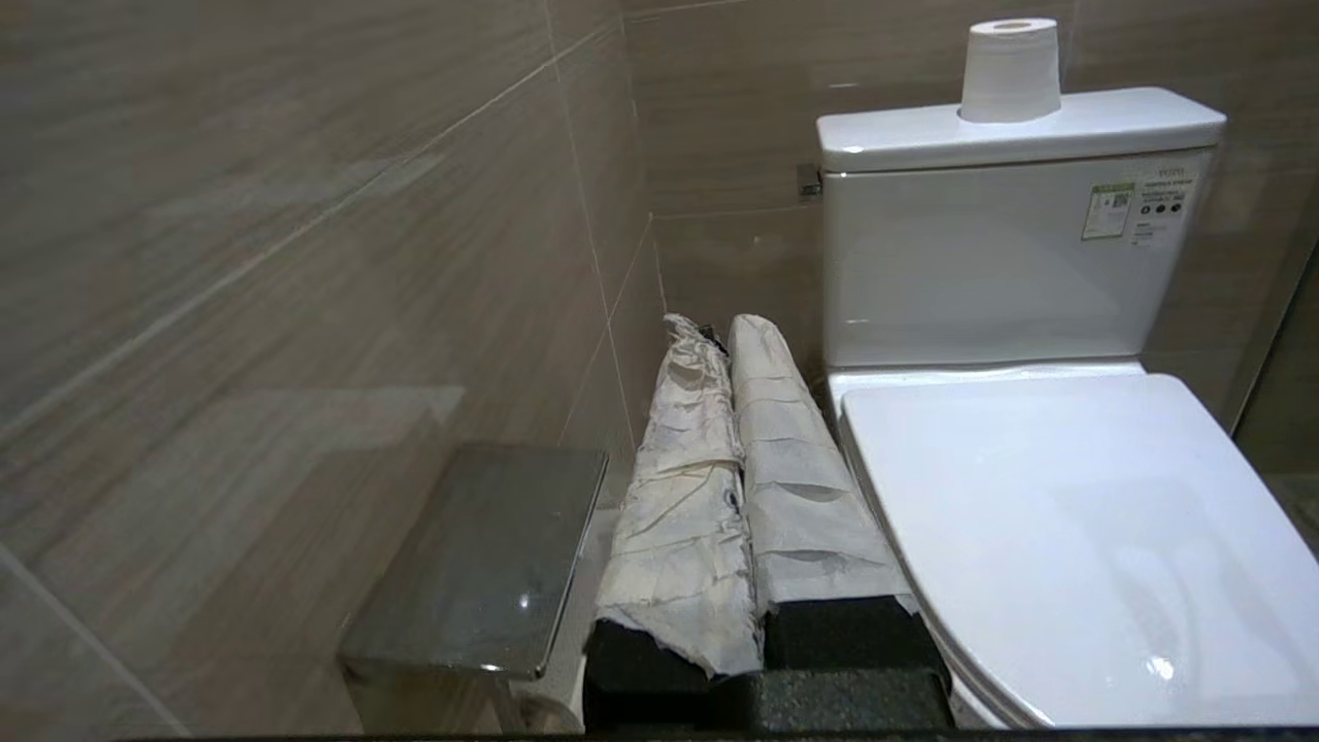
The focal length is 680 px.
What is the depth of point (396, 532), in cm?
38.2
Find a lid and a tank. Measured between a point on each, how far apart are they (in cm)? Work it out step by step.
Lid: at (1138, 120), depth ~ 73.7 cm
Tank: at (1005, 225), depth ~ 79.5 cm
Offset across the image ~ 15.8 cm
Depth offset = 79.5 - 73.7 = 5.8 cm
Total distance = sqrt(offset across the image**2 + depth offset**2) = sqrt(15.8**2 + 5.8**2) = 16.8 cm
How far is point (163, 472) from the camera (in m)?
0.239
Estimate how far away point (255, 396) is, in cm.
28.2
